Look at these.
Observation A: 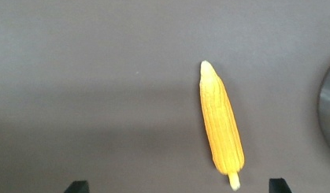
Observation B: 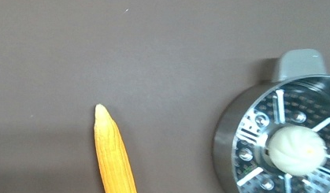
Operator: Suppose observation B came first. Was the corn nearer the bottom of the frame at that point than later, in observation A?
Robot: Yes.
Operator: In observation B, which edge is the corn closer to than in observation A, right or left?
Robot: Left.
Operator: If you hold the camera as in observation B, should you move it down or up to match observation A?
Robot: Down.
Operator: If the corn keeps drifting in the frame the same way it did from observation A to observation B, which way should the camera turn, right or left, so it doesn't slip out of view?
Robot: Left.
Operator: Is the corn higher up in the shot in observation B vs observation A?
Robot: No.
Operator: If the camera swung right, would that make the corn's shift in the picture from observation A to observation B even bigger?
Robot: Yes.
